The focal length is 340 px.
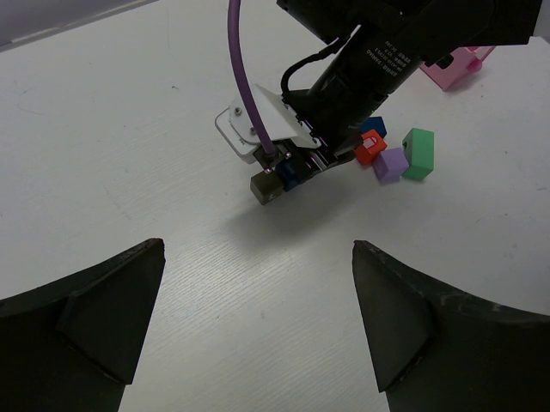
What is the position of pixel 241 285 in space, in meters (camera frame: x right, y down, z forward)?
(-0.031, 0.085, 0.379)

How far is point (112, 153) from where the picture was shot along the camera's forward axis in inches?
16.77

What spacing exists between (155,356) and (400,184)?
1.173 ft

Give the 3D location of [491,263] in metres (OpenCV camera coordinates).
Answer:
(0.276, 0.068, 0.413)

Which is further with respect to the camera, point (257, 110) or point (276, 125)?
point (276, 125)

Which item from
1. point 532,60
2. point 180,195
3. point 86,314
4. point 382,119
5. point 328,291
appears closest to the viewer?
point 86,314

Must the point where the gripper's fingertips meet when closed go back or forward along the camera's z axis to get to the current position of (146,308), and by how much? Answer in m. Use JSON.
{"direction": "back", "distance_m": 0.020}

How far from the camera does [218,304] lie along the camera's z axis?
1.210ft

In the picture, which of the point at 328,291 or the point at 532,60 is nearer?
the point at 328,291

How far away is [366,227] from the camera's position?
417 mm

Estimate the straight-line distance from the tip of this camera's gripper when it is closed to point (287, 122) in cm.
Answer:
13.7

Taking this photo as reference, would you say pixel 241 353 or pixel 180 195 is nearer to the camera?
pixel 241 353

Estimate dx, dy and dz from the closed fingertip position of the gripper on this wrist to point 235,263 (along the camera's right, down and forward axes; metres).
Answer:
(-0.032, 0.046, 0.238)

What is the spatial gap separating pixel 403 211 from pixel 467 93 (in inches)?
9.45

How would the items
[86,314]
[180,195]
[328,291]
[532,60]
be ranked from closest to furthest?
[86,314]
[328,291]
[180,195]
[532,60]

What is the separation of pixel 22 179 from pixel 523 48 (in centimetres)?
77.8

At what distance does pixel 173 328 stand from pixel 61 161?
250 millimetres

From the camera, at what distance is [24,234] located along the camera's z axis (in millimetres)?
379

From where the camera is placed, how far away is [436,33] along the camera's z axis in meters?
0.210

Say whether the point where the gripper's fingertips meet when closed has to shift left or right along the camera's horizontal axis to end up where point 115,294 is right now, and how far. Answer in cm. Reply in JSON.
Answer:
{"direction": "left", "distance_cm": 4.2}

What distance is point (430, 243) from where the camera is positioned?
0.416 metres

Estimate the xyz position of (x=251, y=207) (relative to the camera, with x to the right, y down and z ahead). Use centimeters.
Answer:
(-2.1, -0.2, 41.4)

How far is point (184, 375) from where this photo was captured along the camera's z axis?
34.0 cm

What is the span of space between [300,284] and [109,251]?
220 mm

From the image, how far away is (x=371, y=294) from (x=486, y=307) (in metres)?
0.049

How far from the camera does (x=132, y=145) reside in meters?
0.433

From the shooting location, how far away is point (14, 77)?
17.97 inches
